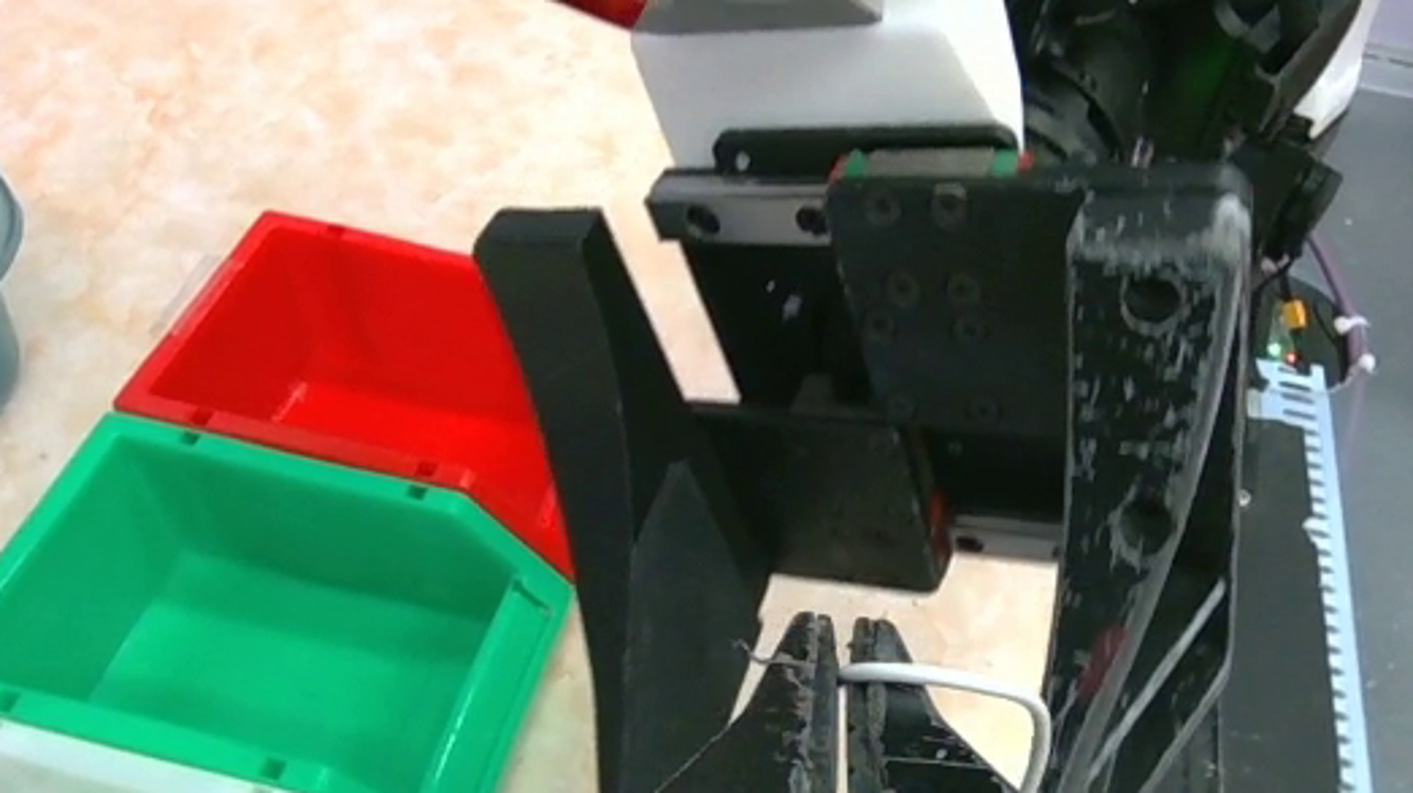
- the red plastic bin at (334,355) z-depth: 0.547 m
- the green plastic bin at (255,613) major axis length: 0.183 m
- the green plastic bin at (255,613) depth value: 0.478 m
